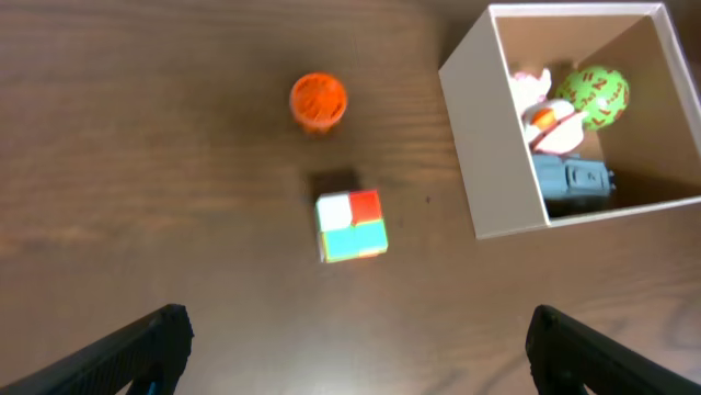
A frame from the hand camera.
**Which way, leftward or rightward in the camera's view, must the orange round toy be slid to knock into the green ball?**
rightward

**If the arm picks up the orange round toy and sets it down on the green ball, is its sideways motion in the image leftward?**
no

